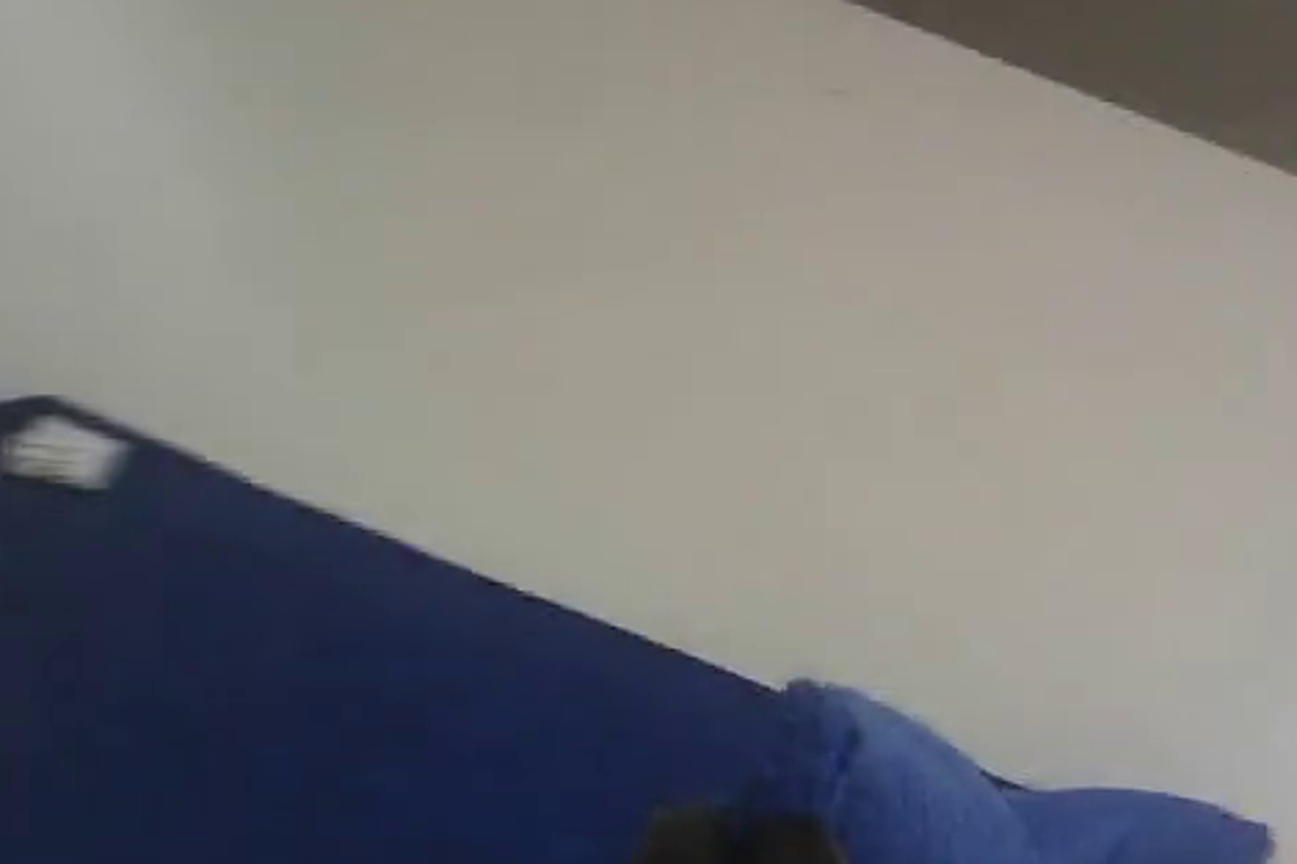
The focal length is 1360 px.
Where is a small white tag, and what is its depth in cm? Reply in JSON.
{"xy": [59, 451], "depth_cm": 39.8}
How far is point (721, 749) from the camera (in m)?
0.37
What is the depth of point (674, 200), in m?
0.45
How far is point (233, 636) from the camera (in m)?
0.38
